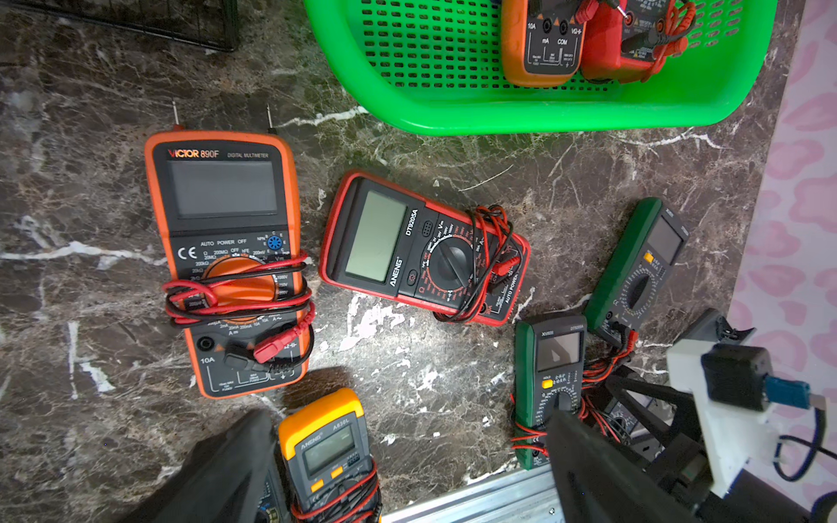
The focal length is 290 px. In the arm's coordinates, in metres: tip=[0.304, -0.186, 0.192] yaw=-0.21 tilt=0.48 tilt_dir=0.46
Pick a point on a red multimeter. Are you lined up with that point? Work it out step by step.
Red multimeter: pixel (402, 251)
Going straight down, the gripper lands at: (332, 287)
Gap right in the picture ≈ 0.052 m
Gap up in the picture ≈ 0.031 m
Picture right, in the arm's axes = (cos(yaw), sin(yaw)) = (cos(-0.21), sin(-0.21)) = (0.978, -0.208)
Picture up, in the arm's axes = (-sin(yaw), cos(yaw)) = (0.208, 0.978)
Move = gap right × picture right + gap up × picture up = 0.052 × (0.978, -0.208) + 0.031 × (0.208, 0.978) = (0.057, 0.020) m
Target = tip + move = (0.304, -0.186) + (0.057, 0.020) = (0.361, -0.166) m
Distance to move = √(0.057² + 0.020²) = 0.060 m
Lined up (within 0.02 m)? 0.060 ≥ 0.02, so no
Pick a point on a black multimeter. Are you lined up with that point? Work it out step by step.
Black multimeter: pixel (550, 334)
Going straight down, the gripper lands at: (332, 287)
Gap right in the picture ≈ 0.227 m
Gap up in the picture ≈ -0.065 m
Picture right, in the arm's axes = (cos(yaw), sin(yaw)) = (cos(-0.21), sin(-0.21)) = (0.978, -0.208)
Picture up, in the arm's axes = (-sin(yaw), cos(yaw)) = (0.208, 0.978)
Move = gap right × picture right + gap up × picture up = 0.227 × (0.978, -0.208) + (-0.065) × (0.208, 0.978) = (0.208, -0.111) m
Target = tip + move = (0.304, -0.186) + (0.208, -0.111) = (0.512, -0.297) m
Distance to move = √(0.208² + (-0.111)²) = 0.236 m
Lined up (within 0.02 m)? 0.236 ≥ 0.02, so no
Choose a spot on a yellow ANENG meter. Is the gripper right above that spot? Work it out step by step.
Yellow ANENG meter: pixel (324, 440)
Going straight down, the gripper lands at: (332, 287)
Gap right in the picture ≈ -0.016 m
Gap up in the picture ≈ -0.111 m
Picture right, in the arm's axes = (cos(yaw), sin(yaw)) = (cos(-0.21), sin(-0.21)) = (0.978, -0.208)
Picture up, in the arm's axes = (-sin(yaw), cos(yaw)) = (0.208, 0.978)
Move = gap right × picture right + gap up × picture up = -0.016 × (0.978, -0.208) + (-0.111) × (0.208, 0.978) = (-0.039, -0.105) m
Target = tip + move = (0.304, -0.186) + (-0.039, -0.105) = (0.265, -0.291) m
Distance to move = √((-0.039)² + (-0.105)²) = 0.112 m
Lined up (within 0.02 m)? 0.112 ≥ 0.02, so no
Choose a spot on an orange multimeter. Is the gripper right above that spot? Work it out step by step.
Orange multimeter: pixel (222, 178)
Going straight down, the gripper lands at: (332, 287)
Gap right in the picture ≈ -0.067 m
Gap up in the picture ≈ 0.081 m
Picture right, in the arm's axes = (cos(yaw), sin(yaw)) = (cos(-0.21), sin(-0.21)) = (0.978, -0.208)
Picture up, in the arm's axes = (-sin(yaw), cos(yaw)) = (0.208, 0.978)
Move = gap right × picture right + gap up × picture up = -0.067 × (0.978, -0.208) + 0.081 × (0.208, 0.978) = (-0.049, 0.093) m
Target = tip + move = (0.304, -0.186) + (-0.049, 0.093) = (0.255, -0.093) m
Distance to move = √((-0.049)² + 0.093²) = 0.105 m
Lined up (within 0.02 m)? 0.105 ≥ 0.02, so no
